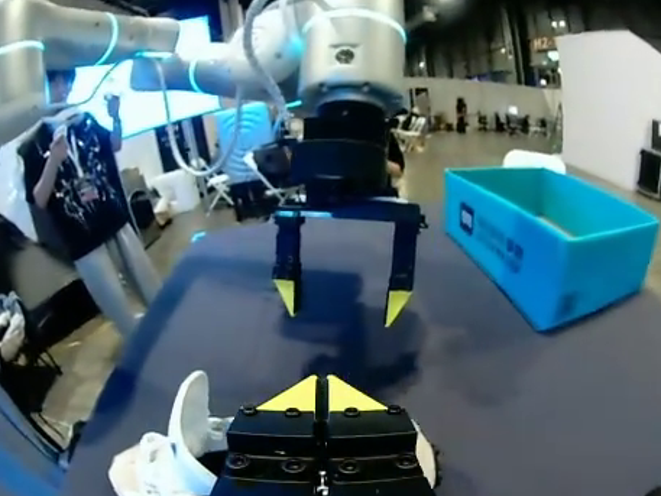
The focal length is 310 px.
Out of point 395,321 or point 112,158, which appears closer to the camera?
point 395,321

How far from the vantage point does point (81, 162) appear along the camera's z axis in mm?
1038

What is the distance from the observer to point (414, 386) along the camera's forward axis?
308 millimetres

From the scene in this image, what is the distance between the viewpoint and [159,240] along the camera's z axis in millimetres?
3246

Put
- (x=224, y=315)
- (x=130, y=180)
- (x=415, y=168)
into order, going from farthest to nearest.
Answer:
1. (x=415, y=168)
2. (x=130, y=180)
3. (x=224, y=315)

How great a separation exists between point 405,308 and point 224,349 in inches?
10.74

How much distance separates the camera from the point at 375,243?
650 millimetres

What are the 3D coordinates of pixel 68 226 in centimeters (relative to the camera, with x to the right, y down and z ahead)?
(-117.5, -12.0, 99.4)

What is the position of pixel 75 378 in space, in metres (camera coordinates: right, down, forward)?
(-1.623, 0.800, 1.294)

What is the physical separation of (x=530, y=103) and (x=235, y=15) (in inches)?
272.64

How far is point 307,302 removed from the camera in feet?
1.59

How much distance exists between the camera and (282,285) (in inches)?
11.01

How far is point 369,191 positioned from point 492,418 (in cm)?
25.8

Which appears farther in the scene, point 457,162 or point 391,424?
point 457,162

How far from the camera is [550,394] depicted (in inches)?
9.74

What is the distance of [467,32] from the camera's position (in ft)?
18.43

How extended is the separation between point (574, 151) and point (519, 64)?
275.3 cm

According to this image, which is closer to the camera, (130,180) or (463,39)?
(130,180)

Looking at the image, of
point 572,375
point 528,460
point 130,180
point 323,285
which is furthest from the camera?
point 130,180

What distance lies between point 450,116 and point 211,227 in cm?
632.3

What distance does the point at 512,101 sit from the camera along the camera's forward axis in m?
5.75

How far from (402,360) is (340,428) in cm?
29.7

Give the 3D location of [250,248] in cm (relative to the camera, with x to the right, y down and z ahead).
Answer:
(-19.3, -0.1, 72.5)
